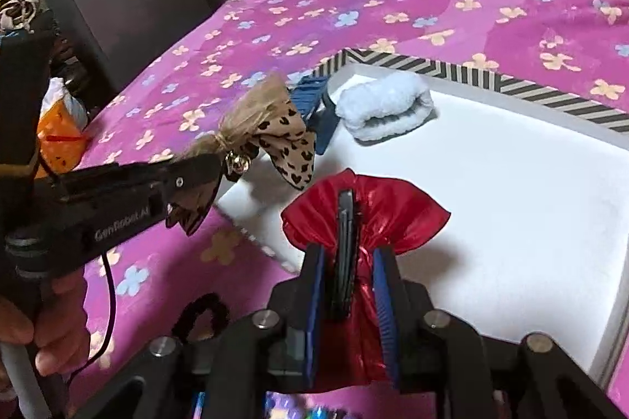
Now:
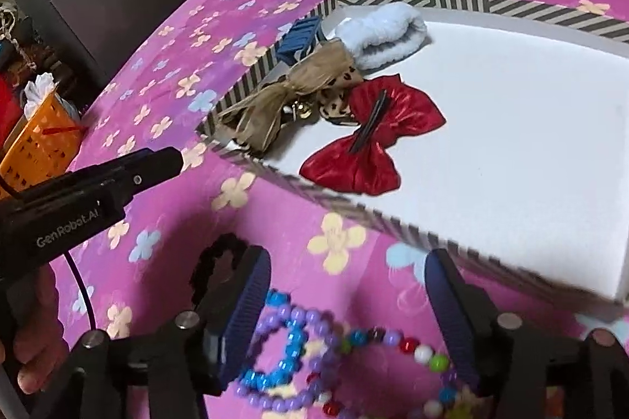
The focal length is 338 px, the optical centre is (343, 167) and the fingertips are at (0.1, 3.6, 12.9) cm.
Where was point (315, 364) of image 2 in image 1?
out of view
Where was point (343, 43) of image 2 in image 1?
[346, 113]
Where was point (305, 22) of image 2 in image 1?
[312, 83]
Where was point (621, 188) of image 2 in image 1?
[600, 298]
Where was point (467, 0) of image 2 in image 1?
[479, 77]
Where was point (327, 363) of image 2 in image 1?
out of view
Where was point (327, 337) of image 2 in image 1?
[291, 411]
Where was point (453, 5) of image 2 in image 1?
[464, 79]
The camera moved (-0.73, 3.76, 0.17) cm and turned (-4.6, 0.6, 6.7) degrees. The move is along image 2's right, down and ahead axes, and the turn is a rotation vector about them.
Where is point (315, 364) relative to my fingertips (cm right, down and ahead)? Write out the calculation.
In image 1: out of view, so can't triangulate
Depth: about 15.7 cm
Right of the camera: about -1.5 cm
Down from the camera: about 10.4 cm
From the fingertips = (right, down, depth) - fingertips = (-1.5, 10.4, 15.7) - (0.1, 3.6, 12.9) = (-1.6, 6.8, 2.8) cm
If I closed now, would that point be between the fingertips? no
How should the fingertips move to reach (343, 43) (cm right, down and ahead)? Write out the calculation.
In image 1: (346, 113)
Lens distortion: too large to triangulate
Depth: about 26.1 cm
Right of the camera: about 0.0 cm
Down from the camera: about -10.0 cm
From the fingertips = (right, down, depth) - fingertips = (0.0, -10.0, 26.1) - (0.1, 3.6, 12.9) = (-0.1, -13.6, 13.2) cm
If I closed now, would that point be between the fingertips? no
